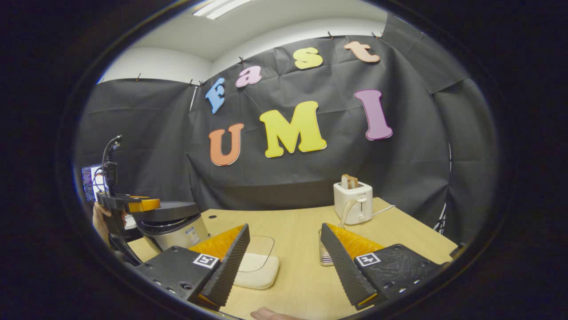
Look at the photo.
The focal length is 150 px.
How far away from the viewer does the white toaster at 344,198 sit?
[a] 72.0 centimetres [b] 51.2 centimetres
[b]

How far away from the viewer does the spot at 220,218 sit?
[a] 81.8 centimetres [b] 57.8 centimetres [c] 40.9 centimetres
[a]

How far away from the viewer does the spot at 307,116 sit?
[a] 40.1 centimetres [b] 73.9 centimetres
[b]

How far away from the viewer does the spot at 270,243 sit?
[a] 47.2 centimetres [b] 32.4 centimetres
[a]

How far away from the viewer does the spot at 330,97 sit?
[a] 120.6 centimetres [b] 38.3 centimetres [c] 214.1 centimetres [d] 67.9 centimetres
[d]

How far away from the viewer does the spot at 190,176 sit?
[a] 107.5 centimetres [b] 153.4 centimetres
[a]

distance from camera to the spot at 176,129?
[a] 50.6 centimetres [b] 341.3 centimetres [c] 95.6 centimetres [d] 180.7 centimetres
[c]

I need the actual distance from the white toaster at 344,198 to the spot at 195,179, not the on-screen one.
[a] 110.3 centimetres [b] 54.4 centimetres [c] 26.8 centimetres
[a]

